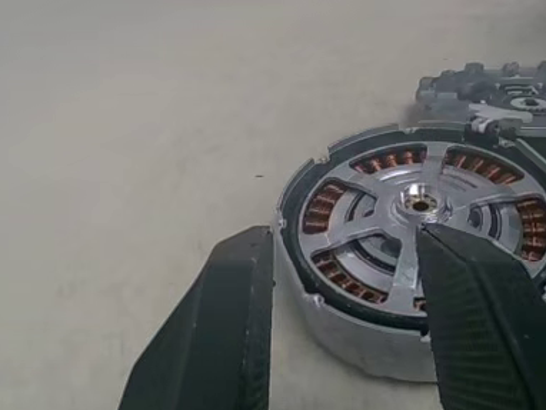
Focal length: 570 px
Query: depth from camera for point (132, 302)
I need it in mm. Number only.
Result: 199
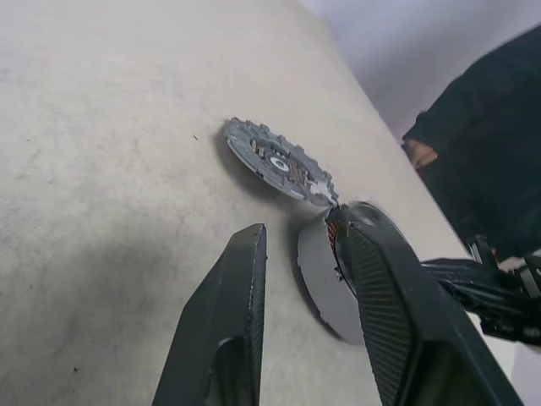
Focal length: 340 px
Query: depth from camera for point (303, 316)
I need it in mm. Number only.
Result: 185
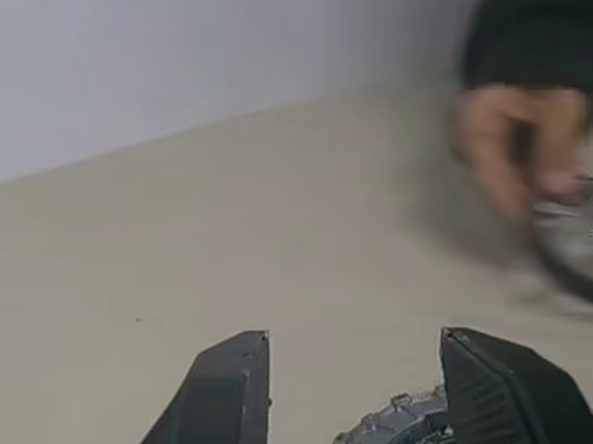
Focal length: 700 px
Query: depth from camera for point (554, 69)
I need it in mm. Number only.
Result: 406
